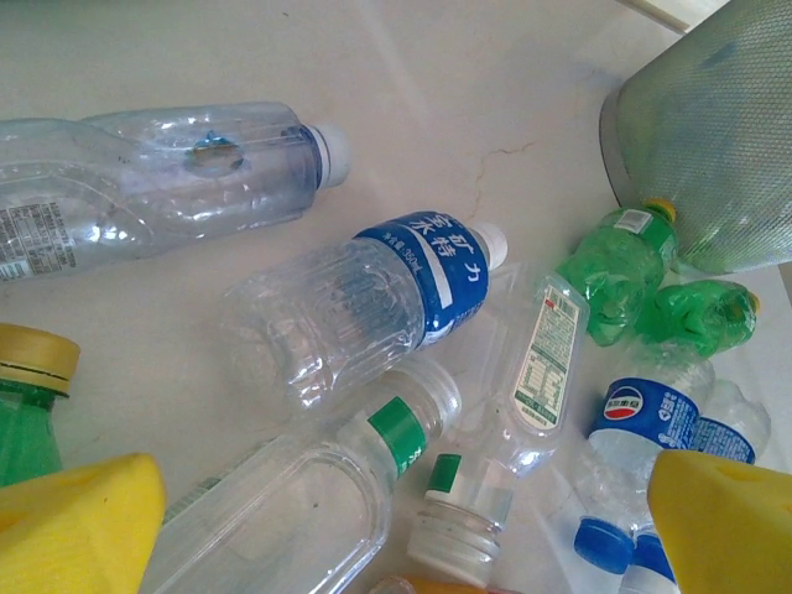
1. Is the blue-labelled bottle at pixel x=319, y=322 located within 2 in of the gripper's pointing line? Format: JSON
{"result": true}
2. In the photo, is the blue-labelled bottle at pixel x=319, y=322 right or left of the blue cap at pixel x=603, y=543? Format: JSON
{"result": "left"}
3. robot gripper, reach the blue cap at pixel x=603, y=543: which vertical image direction? Format: JSON
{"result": "down"}
4. Would carrying the blue-labelled bottle at pixel x=319, y=322 to the blue cap at pixel x=603, y=543 move it farther from the camera or closer to the camera? Format: JSON
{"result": "farther"}
5. To get to the blue-labelled bottle at pixel x=319, y=322, must the green bottle at pixel x=620, y=262 move right or left in the picture? Format: JSON
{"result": "left"}
6. Tell me whether the green bottle at pixel x=620, y=262 has to head closer to the camera or farther from the camera to reach the blue-labelled bottle at pixel x=319, y=322. Format: JSON
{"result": "closer"}
7. Vertical direction only, in the image: which way is the blue cap at pixel x=603, y=543 from the green bottle at pixel x=620, y=262, up or down? Format: JSON
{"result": "down"}
